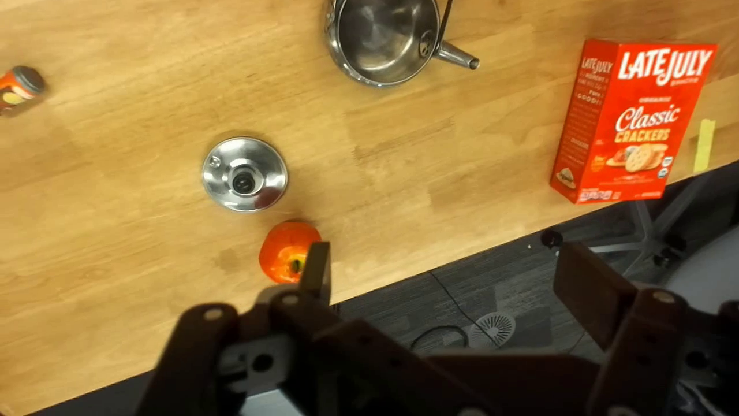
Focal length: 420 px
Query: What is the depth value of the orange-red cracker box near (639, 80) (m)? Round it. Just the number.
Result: 0.48
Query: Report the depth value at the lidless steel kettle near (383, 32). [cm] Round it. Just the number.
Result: 43
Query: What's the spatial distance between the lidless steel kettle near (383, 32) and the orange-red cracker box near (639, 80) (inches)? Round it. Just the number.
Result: 12
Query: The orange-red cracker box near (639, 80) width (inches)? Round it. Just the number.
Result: 6
